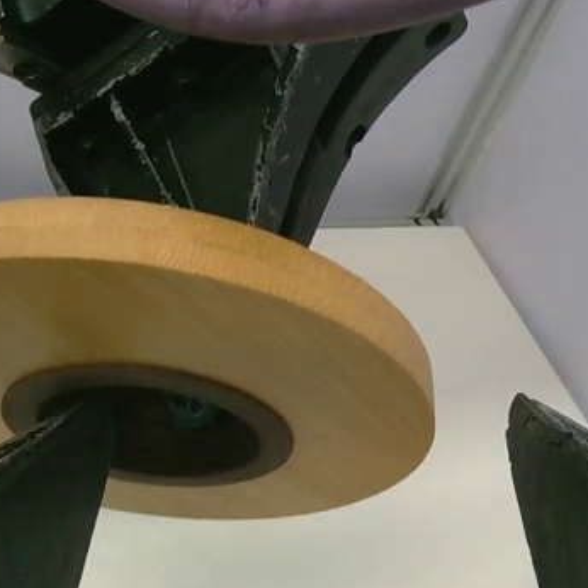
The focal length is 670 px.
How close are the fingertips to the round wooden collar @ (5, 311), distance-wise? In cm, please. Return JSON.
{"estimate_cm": 7}

